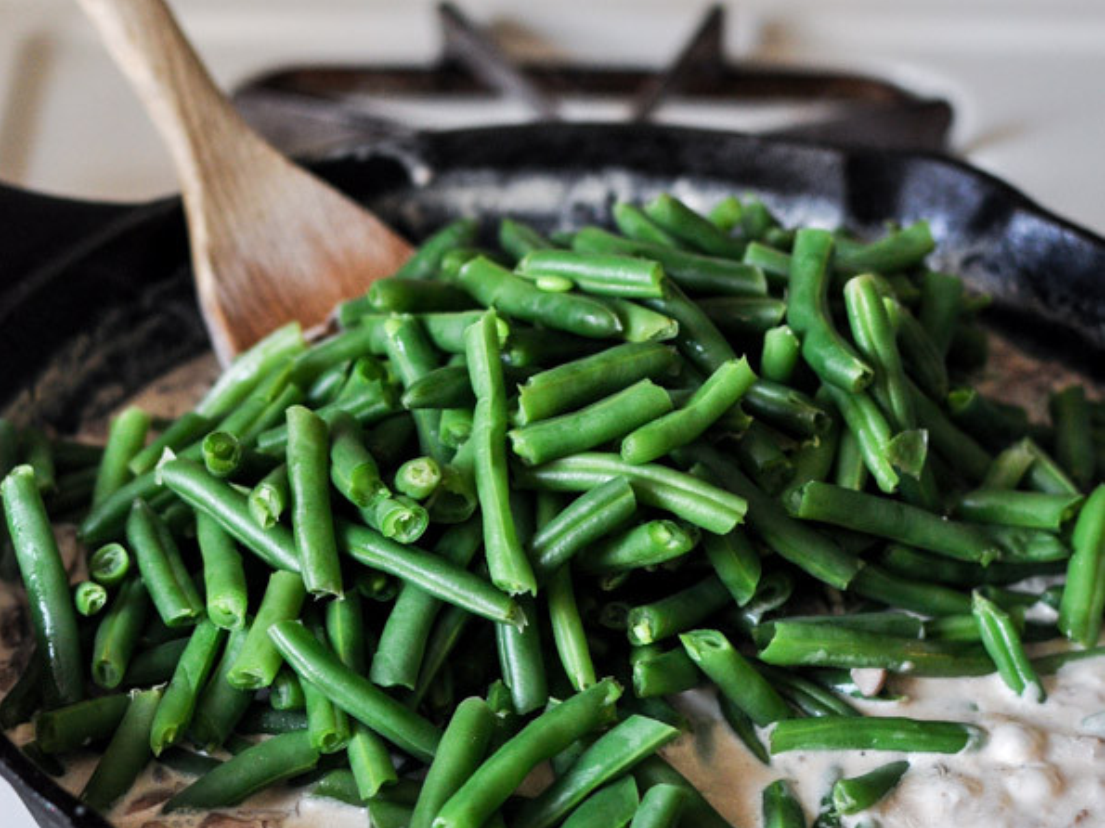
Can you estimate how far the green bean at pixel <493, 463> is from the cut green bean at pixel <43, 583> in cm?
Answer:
9.3 centimetres
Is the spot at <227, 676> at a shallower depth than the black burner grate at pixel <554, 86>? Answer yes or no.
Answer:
Yes
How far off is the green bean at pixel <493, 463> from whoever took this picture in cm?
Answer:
51.8 centimetres
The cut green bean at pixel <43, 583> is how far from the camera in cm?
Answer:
52.9 centimetres
